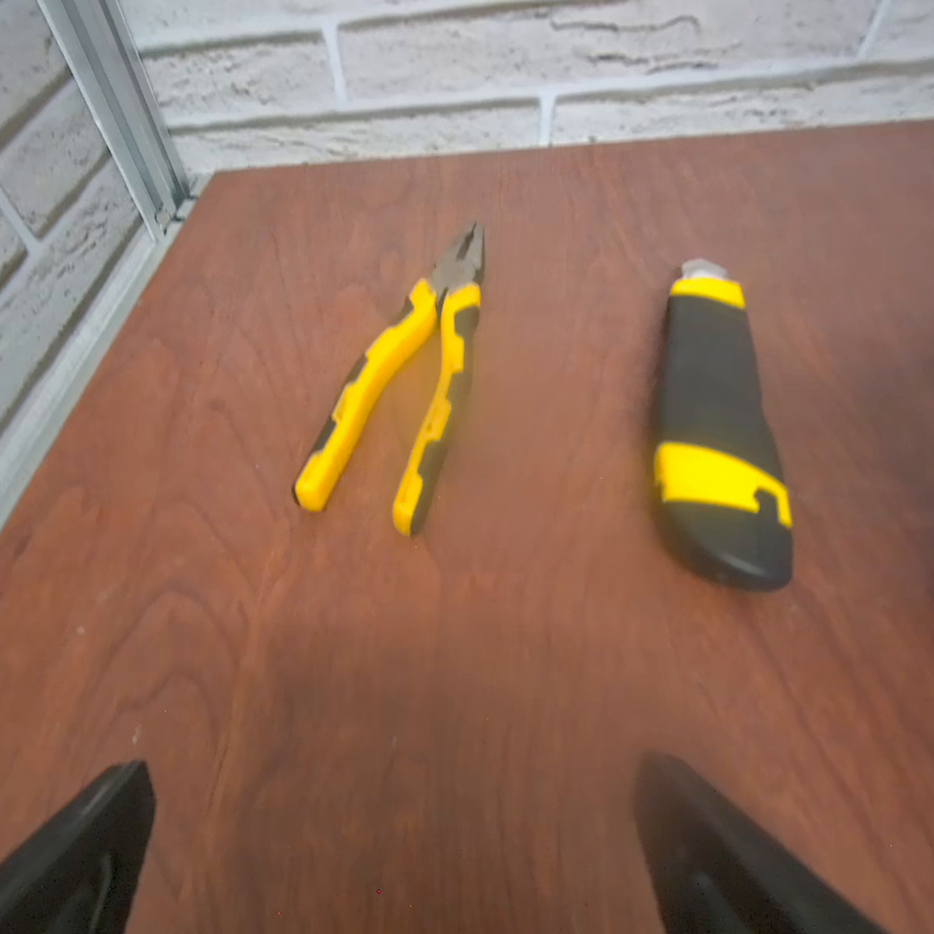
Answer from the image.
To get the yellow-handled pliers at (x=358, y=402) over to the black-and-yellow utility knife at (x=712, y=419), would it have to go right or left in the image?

right

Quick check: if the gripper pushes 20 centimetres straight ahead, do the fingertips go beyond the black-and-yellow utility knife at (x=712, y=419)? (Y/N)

Y.

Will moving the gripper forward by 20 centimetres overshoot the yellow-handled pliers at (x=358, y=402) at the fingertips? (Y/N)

Y.

